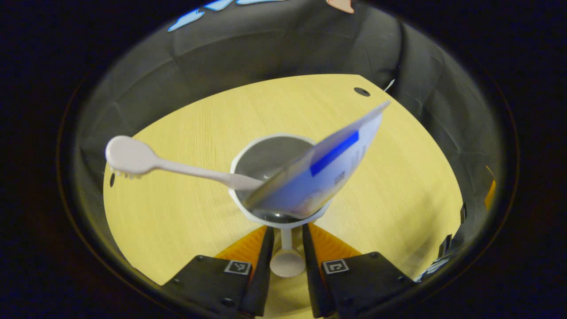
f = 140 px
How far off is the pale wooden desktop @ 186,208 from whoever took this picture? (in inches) Around 7.3 in
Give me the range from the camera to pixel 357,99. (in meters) Around 0.328 m
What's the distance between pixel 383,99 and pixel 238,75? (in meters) Around 0.494 m
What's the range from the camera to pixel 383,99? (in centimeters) Around 35.1 cm
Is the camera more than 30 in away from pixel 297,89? No
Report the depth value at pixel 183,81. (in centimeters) Around 28.5 cm
